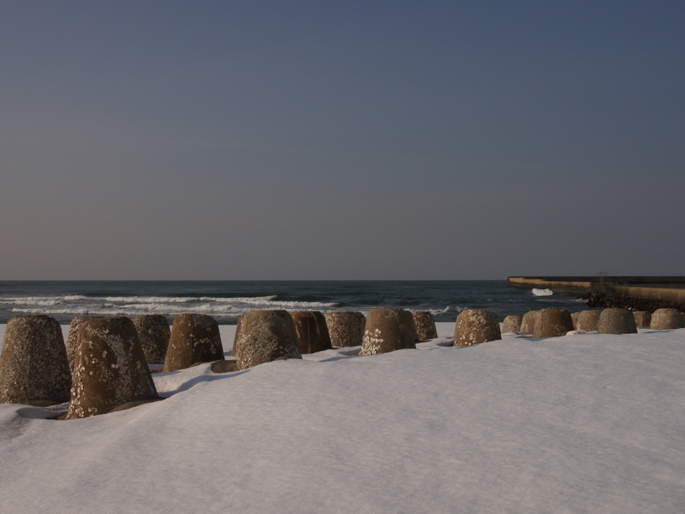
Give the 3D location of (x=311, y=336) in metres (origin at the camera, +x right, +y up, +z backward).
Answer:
(-0.33, -0.85, -6.82)

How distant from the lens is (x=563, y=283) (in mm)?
53761

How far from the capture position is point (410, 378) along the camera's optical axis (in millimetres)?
3651

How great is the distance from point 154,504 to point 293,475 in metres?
0.54

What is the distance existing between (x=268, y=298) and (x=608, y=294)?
21.0 m

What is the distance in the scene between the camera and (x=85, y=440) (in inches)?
128

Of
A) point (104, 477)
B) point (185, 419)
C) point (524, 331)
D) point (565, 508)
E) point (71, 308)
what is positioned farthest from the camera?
point (71, 308)

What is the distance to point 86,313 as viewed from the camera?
84.9ft

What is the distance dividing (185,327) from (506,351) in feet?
9.26

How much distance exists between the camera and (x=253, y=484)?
2507 mm

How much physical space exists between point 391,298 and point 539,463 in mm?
34491

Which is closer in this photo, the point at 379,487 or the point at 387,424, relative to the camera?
the point at 379,487

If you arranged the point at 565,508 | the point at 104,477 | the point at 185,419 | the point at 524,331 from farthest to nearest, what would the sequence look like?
the point at 524,331 → the point at 185,419 → the point at 104,477 → the point at 565,508

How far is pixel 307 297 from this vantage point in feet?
129

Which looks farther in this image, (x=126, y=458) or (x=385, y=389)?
(x=385, y=389)

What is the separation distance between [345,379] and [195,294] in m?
43.5

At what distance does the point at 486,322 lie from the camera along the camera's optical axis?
6709 millimetres

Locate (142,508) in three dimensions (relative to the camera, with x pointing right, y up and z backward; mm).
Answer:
(-749, -945, -2407)

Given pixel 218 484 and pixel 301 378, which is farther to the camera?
pixel 301 378

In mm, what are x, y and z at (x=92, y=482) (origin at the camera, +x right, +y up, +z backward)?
(-1035, -933, -2662)

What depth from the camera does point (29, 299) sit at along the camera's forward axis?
36132 mm

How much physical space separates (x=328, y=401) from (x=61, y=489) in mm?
1298

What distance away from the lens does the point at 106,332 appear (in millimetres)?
4117
